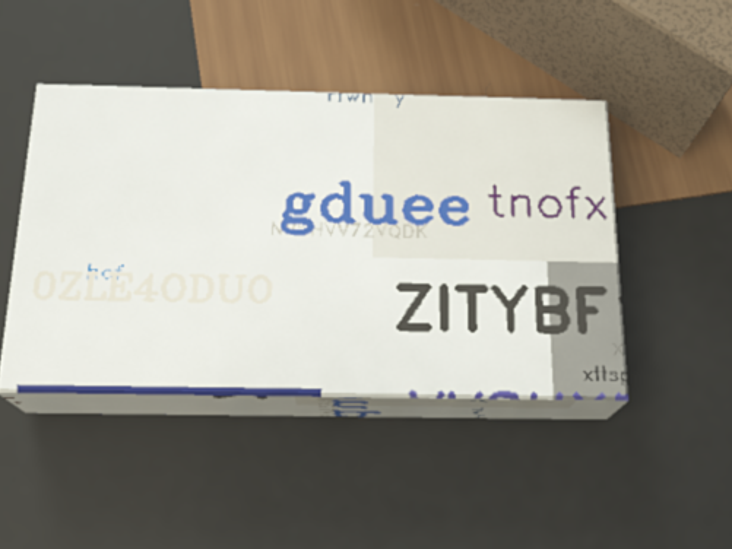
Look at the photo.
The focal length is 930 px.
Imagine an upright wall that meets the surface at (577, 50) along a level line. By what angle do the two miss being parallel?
Roughly 0°.
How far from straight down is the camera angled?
Roughly 22°.
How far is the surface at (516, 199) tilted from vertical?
Roughly 90°.
